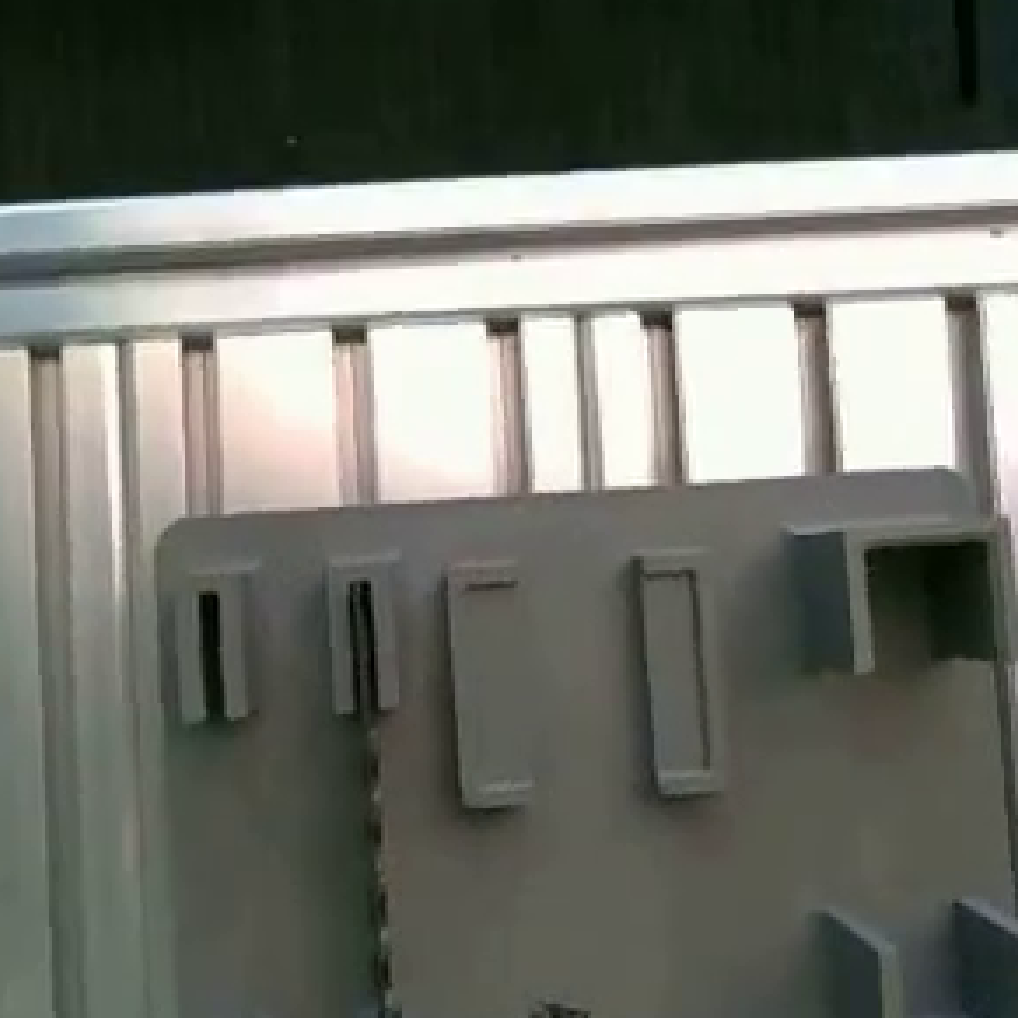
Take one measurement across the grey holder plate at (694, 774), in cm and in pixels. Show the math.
Physical size ≈ 20.8 cm
Edge pixels: (181, 914), (1012, 857)
Apparent size = √((1012 - 181)² + (914 - 857)²) = 833 px
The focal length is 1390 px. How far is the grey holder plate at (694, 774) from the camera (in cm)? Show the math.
Depth = focal length · physical size / apparent size = 1390 · 20.8 / 833 = 34.7 cm
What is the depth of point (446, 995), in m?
0.343
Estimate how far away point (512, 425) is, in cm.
36.1
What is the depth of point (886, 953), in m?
0.306
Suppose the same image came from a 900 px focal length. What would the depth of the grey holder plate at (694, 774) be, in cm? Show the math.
Depth = focal length · physical size / apparent size = 900 · 20.8 / 833 = 22.5 cm
